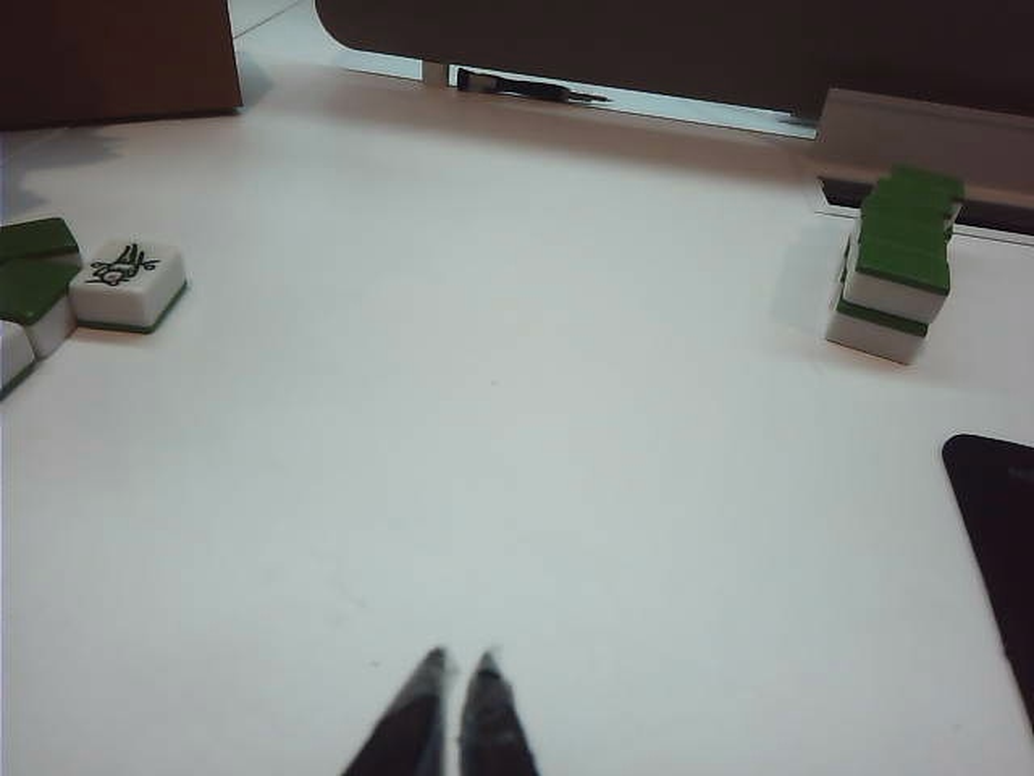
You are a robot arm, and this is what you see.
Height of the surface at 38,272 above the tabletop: 2 centimeters
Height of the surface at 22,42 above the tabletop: 6 centimeters
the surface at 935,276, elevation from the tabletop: 4 centimeters
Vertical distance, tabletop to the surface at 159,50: 5 centimeters
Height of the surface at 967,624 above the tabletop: 0 centimeters
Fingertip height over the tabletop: 11 centimeters
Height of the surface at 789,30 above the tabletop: 9 centimeters
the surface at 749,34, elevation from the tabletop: 8 centimeters
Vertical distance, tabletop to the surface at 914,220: 4 centimeters
